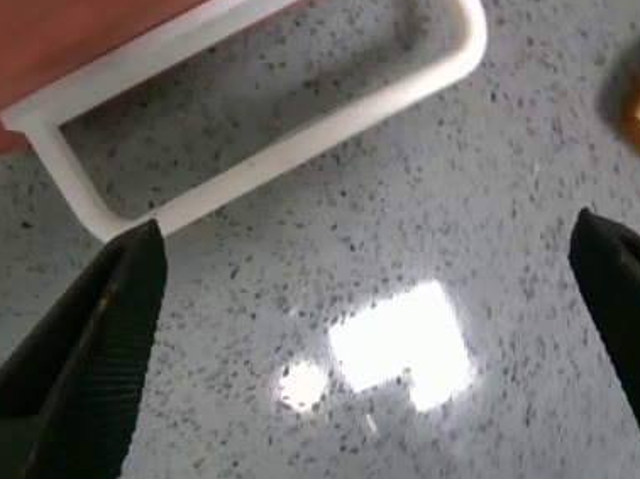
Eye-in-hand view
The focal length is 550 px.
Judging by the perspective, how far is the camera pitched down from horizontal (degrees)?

81 degrees

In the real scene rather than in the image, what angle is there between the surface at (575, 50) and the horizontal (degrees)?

0 degrees

